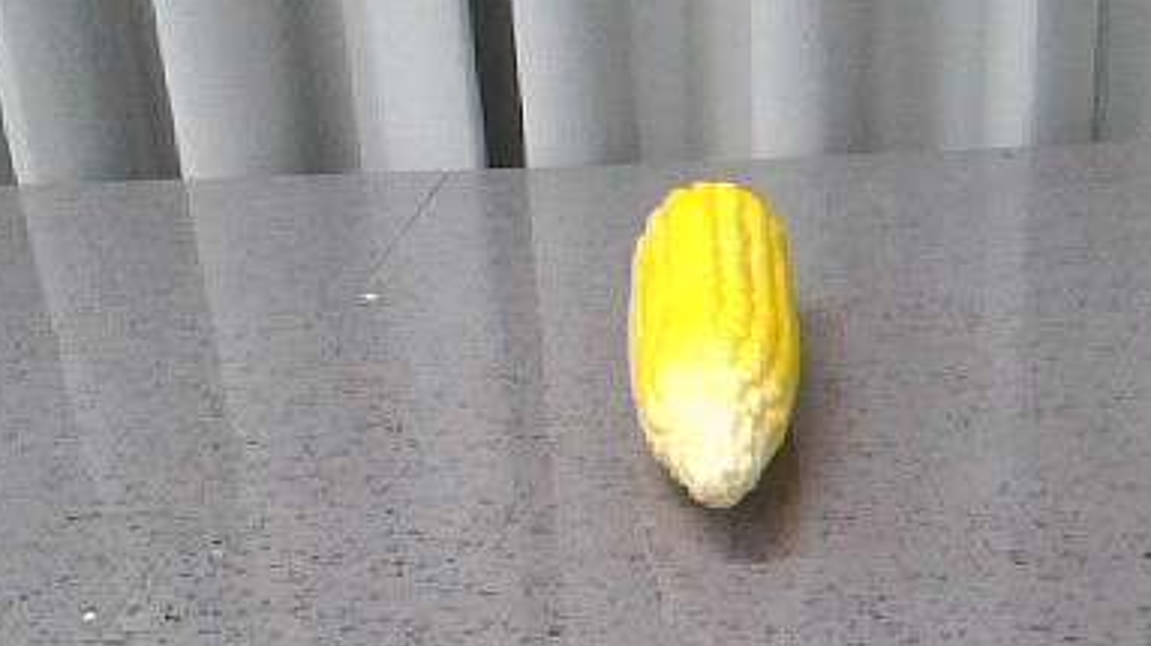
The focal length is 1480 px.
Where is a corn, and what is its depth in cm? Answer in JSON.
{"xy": [716, 338], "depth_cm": 37.0}
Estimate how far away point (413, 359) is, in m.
0.49
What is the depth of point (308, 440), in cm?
42.8
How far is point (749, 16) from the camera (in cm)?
70.1
